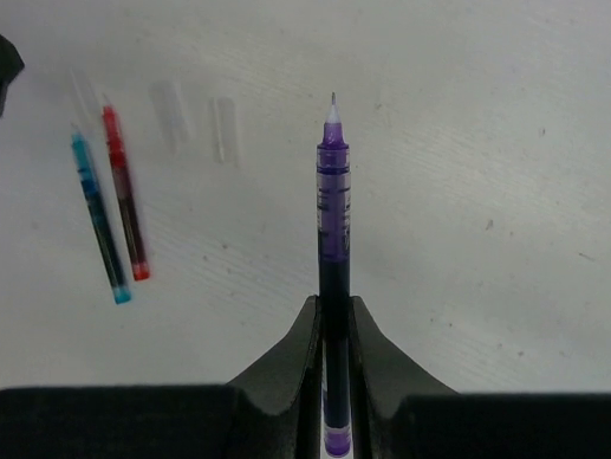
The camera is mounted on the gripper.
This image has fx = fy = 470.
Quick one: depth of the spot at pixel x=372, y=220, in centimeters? 29.5 cm
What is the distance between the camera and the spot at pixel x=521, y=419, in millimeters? 32 mm
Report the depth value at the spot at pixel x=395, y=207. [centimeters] 29.2 cm
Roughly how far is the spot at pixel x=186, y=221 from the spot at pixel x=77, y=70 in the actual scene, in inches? 4.8 in
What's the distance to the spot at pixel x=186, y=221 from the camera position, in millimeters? 314 mm
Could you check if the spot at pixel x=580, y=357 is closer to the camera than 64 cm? yes
